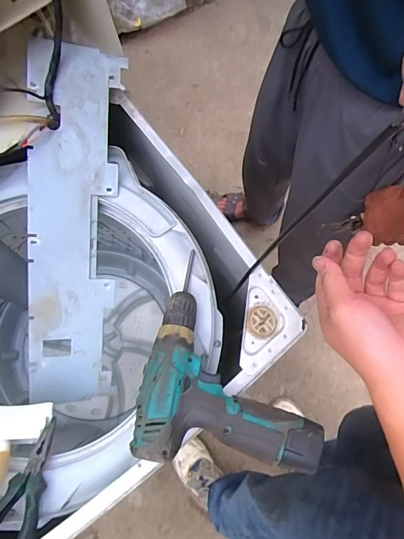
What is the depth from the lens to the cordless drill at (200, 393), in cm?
43.7
